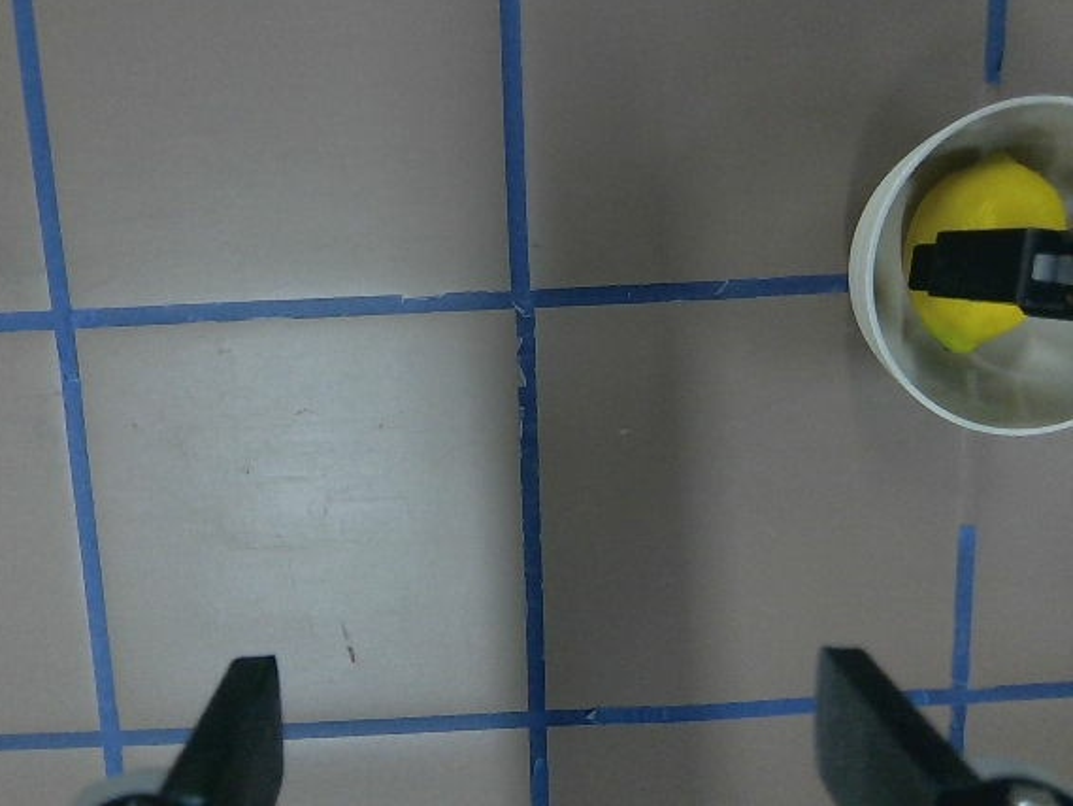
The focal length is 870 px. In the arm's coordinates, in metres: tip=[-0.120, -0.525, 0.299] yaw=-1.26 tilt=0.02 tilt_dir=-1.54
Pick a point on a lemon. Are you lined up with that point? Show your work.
Lemon: pixel (994, 193)
Where the gripper would land: (490, 396)
Offset right in the image ≈ 0.230 m
Offset up in the image ≈ 0.098 m
Image right, in the arm's axes = (cos(yaw), sin(yaw)) = (cos(-1.26), sin(-1.26)) = (0.306, -0.952)
Image up, in the arm's axes = (-sin(yaw), cos(yaw)) = (0.952, 0.306)
Move = offset right × image right + offset up × image up = 0.230 × (0.306, -0.952) + 0.098 × (0.952, 0.306) = (0.164, -0.189) m
Goal = tip + move = (-0.120, -0.525) + (0.164, -0.189) = (0.044, -0.714) m
Distance to move = √(0.164² + (-0.189)²) = 0.250 m
Lined up (within 0.02 m)? 0.250 ≥ 0.02, so no
